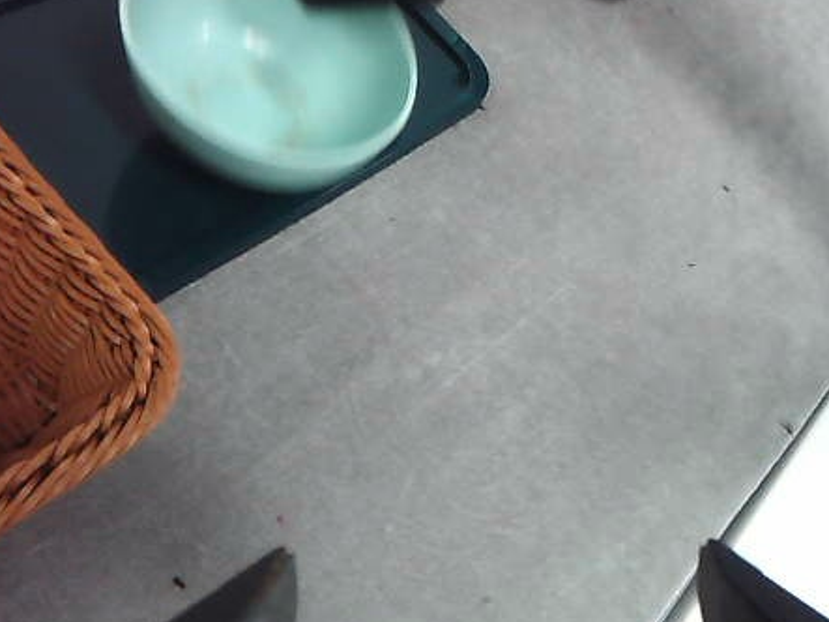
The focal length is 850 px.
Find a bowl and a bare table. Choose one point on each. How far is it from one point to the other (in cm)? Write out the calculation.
Bowl: pixel (268, 53), depth ≈ 41.3 cm
Bare table: pixel (506, 345), depth ≈ 42.1 cm
Difference across the image ≈ 18.2 cm
Depth difference = 42.1 − 41.3 = 0.8 cm
Distance = √(difference across the image² + depth difference²) = √(18.2² + 0.8²) = 18.2 cm
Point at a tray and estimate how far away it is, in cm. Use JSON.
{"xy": [188, 195], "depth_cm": 38.4}
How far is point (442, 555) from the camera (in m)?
0.36
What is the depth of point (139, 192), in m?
0.38
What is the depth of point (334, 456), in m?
0.36
